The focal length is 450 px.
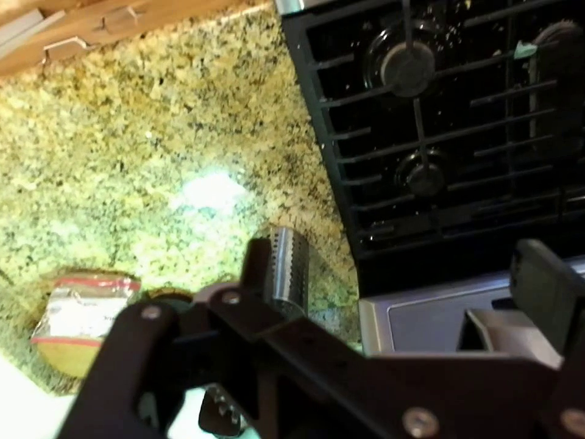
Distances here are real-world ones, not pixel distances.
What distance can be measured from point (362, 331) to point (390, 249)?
0.169 meters

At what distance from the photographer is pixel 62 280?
905 millimetres

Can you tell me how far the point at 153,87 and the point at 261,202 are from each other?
26.0 cm

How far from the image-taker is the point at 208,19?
2.054ft

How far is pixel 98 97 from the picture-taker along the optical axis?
2.253ft

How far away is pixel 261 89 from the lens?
2.232ft

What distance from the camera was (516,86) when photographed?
2.189 ft

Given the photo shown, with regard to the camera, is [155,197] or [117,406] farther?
[155,197]

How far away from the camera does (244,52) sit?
64.7 centimetres

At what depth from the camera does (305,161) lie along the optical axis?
2.470 feet

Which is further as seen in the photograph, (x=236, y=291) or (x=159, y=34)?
(x=159, y=34)

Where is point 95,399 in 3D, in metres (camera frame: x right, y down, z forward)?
(-0.036, 0.033, 0.083)

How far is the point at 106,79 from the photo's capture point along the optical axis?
2.203 feet

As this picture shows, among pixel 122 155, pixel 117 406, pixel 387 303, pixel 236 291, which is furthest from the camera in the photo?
pixel 387 303

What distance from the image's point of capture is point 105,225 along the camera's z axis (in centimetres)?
83.7

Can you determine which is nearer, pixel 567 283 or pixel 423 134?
pixel 567 283

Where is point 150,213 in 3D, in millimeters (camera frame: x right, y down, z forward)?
(-257, -10, 821)

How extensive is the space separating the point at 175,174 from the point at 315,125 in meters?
0.253

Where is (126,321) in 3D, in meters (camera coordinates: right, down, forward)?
(-0.038, 0.024, 0.106)

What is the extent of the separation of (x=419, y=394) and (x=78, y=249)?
908 millimetres

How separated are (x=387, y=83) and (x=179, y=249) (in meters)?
0.490

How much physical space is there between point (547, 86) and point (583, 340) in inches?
27.37

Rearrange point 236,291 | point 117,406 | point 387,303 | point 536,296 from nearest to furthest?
point 117,406 < point 236,291 < point 536,296 < point 387,303
